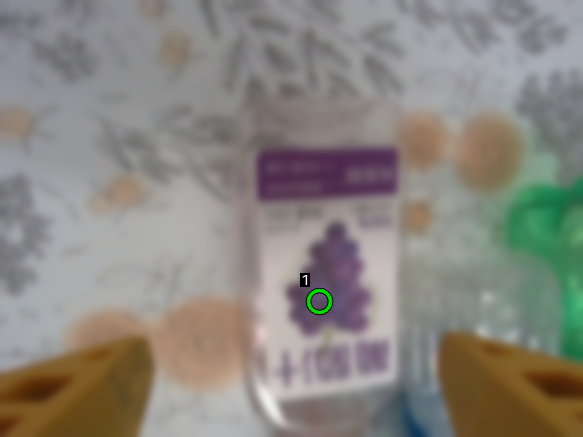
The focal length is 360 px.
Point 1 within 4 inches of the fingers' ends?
yes

